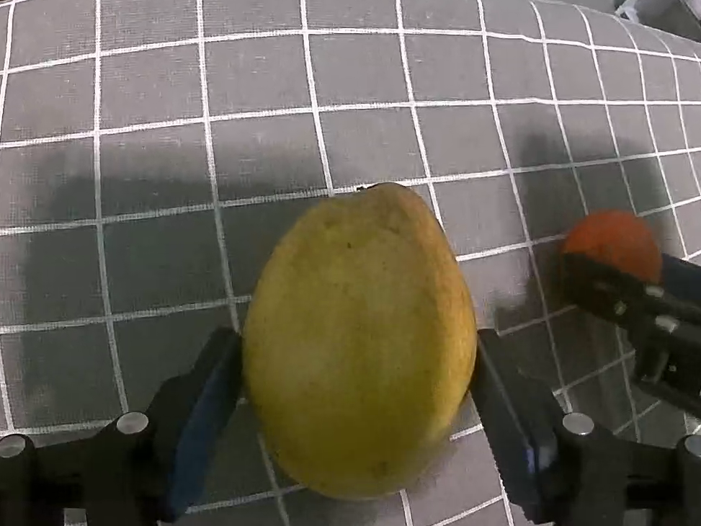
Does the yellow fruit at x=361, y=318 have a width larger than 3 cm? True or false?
True
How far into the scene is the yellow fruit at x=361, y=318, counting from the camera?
8.7 cm
